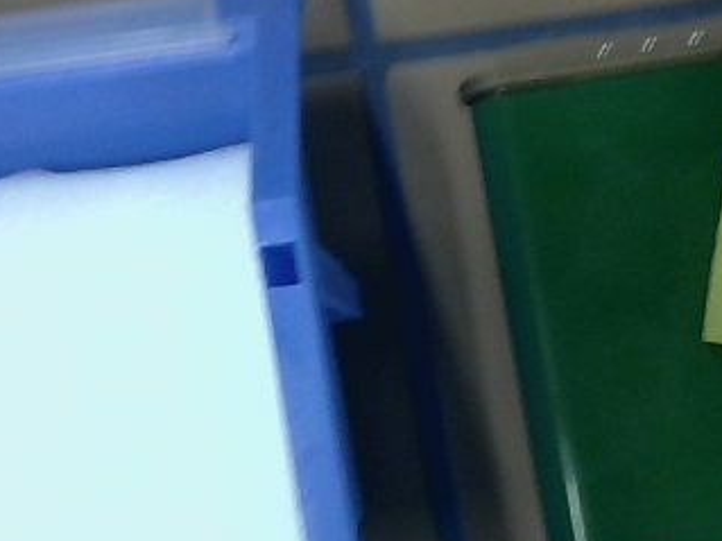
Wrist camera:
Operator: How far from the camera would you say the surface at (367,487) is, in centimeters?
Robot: 38 centimeters
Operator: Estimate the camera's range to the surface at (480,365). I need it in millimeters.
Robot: 382 millimeters
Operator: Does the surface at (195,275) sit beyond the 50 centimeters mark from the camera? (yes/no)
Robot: no
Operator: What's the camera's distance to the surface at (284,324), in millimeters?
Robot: 257 millimeters
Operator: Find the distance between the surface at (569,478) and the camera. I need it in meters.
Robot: 0.31 meters
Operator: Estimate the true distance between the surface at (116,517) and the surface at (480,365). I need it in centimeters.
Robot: 14 centimeters
